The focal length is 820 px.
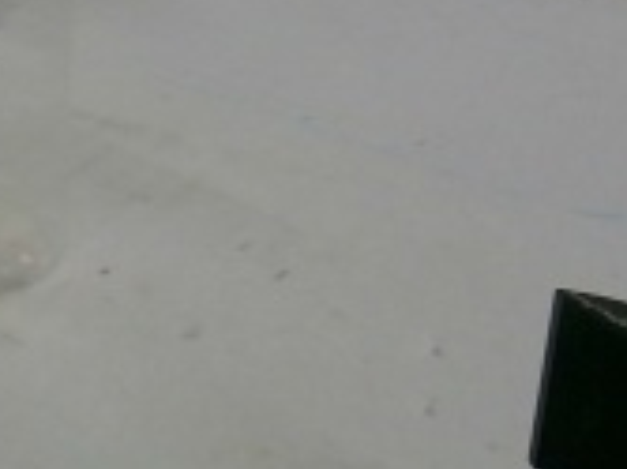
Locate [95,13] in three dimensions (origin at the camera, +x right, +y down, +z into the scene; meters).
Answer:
(-0.092, -0.094, 0.343)

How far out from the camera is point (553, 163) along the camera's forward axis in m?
0.276

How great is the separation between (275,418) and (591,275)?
0.327 feet

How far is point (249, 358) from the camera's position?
0.184 meters

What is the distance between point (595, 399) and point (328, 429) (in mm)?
80

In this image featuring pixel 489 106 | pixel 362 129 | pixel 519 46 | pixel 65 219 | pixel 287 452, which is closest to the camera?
pixel 287 452

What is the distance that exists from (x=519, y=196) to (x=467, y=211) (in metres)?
0.019

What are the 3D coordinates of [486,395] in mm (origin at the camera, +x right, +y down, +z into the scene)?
(36, 35, 185)

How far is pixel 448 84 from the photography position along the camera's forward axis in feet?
1.038

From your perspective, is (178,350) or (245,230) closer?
(178,350)

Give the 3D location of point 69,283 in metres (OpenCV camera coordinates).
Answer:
(-0.060, 0.012, 0.196)

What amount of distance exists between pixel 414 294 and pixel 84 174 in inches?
4.02

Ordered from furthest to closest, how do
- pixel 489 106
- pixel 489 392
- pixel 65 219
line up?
pixel 489 106 > pixel 65 219 > pixel 489 392

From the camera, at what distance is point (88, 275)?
0.655 ft

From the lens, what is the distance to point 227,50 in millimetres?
324

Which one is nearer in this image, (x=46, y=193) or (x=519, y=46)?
(x=46, y=193)

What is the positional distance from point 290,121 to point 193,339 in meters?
0.114

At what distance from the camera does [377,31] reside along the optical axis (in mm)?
354

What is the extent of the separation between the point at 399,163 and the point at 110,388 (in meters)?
0.130

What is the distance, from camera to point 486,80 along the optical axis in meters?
0.323

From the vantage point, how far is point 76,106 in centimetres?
27.3

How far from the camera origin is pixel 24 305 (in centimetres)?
18.7

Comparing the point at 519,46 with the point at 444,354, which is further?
the point at 519,46
